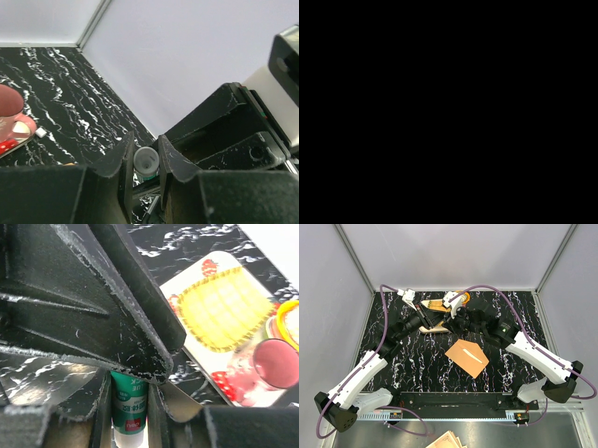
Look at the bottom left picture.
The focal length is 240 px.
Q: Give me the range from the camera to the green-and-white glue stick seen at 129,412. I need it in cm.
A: 12.0
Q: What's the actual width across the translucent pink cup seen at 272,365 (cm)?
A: 7.9
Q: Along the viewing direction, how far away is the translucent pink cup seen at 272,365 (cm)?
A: 41.2
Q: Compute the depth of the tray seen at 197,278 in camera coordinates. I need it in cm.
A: 57.2
